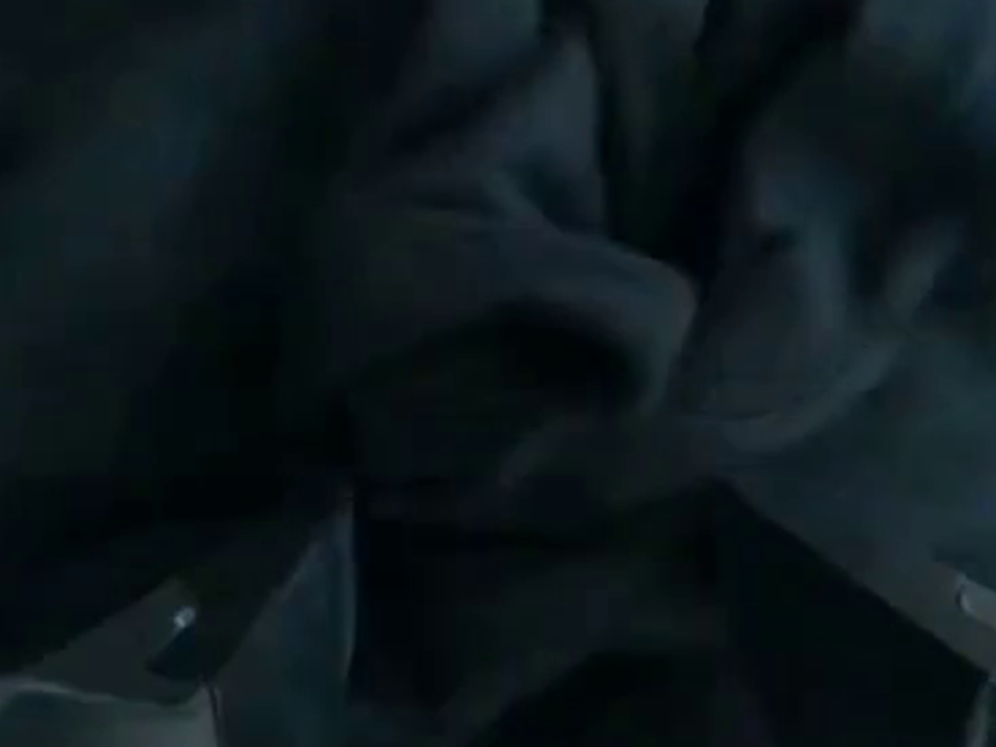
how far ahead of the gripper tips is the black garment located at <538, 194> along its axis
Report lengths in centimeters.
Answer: About 1.4 cm.
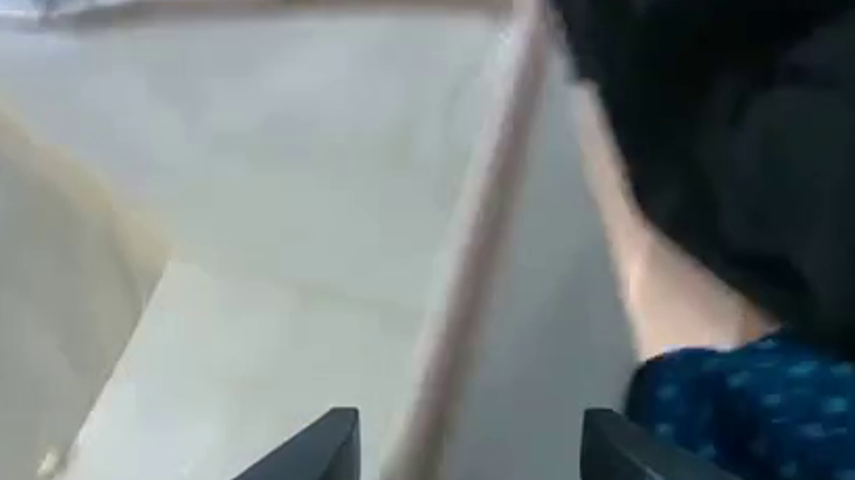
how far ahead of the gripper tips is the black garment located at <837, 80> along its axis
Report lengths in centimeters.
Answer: About 18.5 cm.
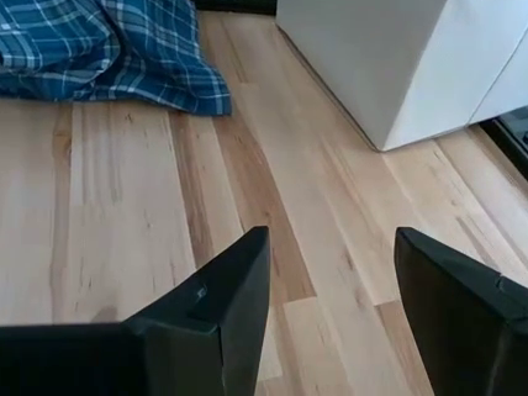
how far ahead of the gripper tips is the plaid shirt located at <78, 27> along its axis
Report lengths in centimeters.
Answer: About 31.4 cm.
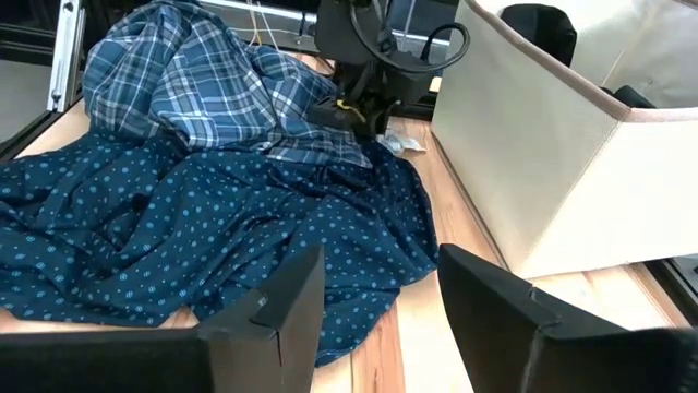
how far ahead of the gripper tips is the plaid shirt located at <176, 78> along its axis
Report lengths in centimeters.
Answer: About 30.7 cm.
